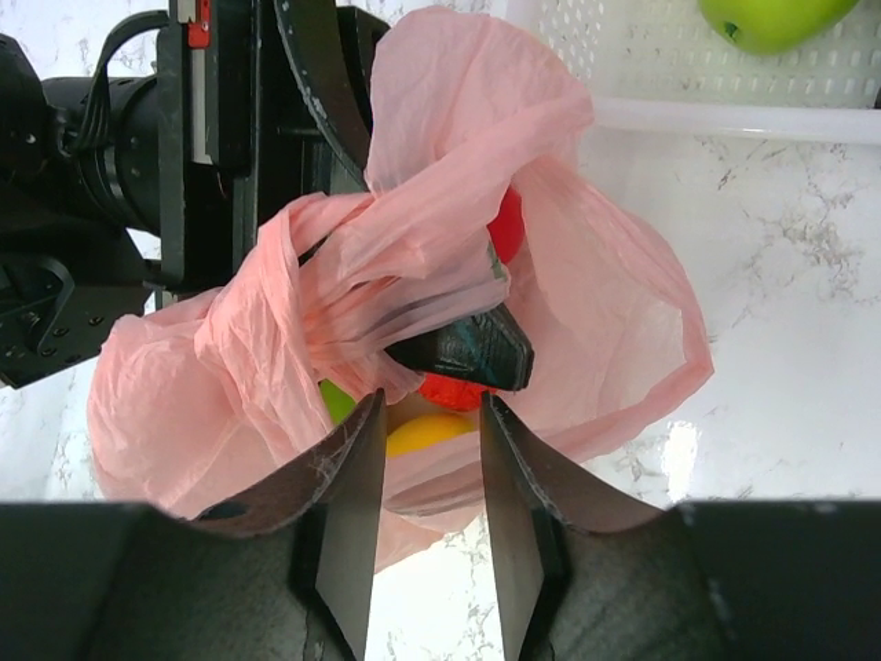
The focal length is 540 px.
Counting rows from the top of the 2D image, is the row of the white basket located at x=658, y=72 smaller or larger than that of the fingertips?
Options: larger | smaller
smaller
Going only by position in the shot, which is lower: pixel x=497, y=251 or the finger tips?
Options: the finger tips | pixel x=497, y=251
the finger tips
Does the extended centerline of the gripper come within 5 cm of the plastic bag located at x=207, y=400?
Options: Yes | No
No
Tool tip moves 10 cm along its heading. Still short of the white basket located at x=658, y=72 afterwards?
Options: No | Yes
Yes
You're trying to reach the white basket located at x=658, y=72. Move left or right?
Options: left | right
right
